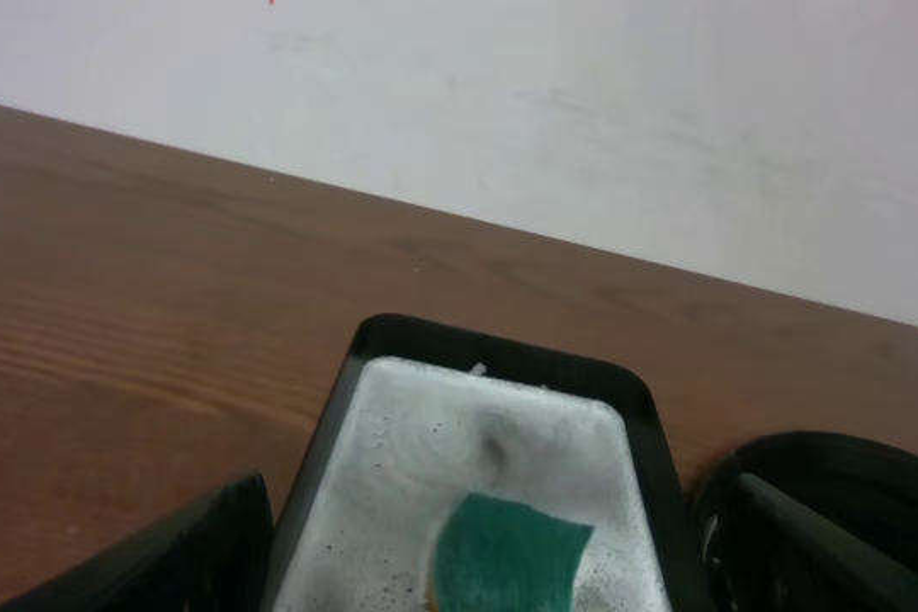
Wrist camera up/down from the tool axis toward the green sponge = down
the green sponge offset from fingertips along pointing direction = 3.7 in
